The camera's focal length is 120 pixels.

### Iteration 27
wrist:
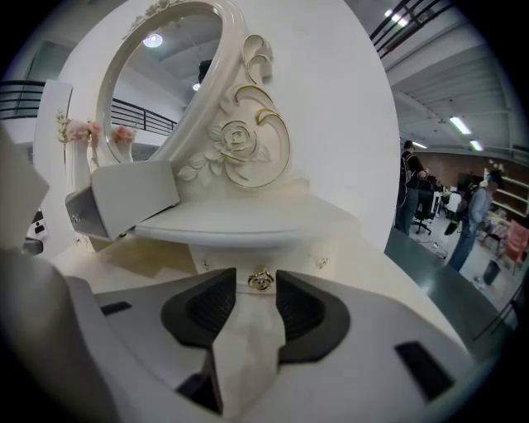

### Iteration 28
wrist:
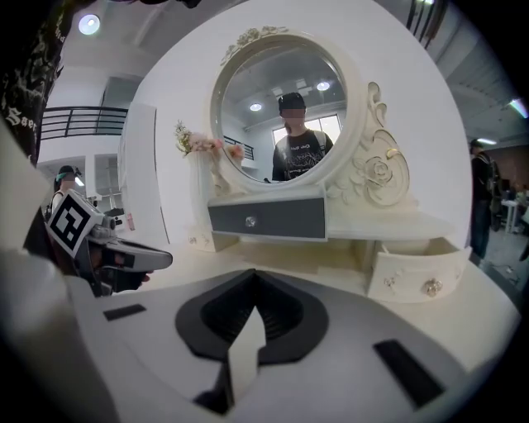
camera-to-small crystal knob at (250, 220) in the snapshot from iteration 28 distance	21.3cm
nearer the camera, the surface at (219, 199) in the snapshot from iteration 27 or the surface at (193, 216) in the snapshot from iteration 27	The surface at (193, 216) in the snapshot from iteration 27
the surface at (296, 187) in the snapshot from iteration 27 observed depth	21.1cm
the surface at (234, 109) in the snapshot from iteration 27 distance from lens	17.1cm
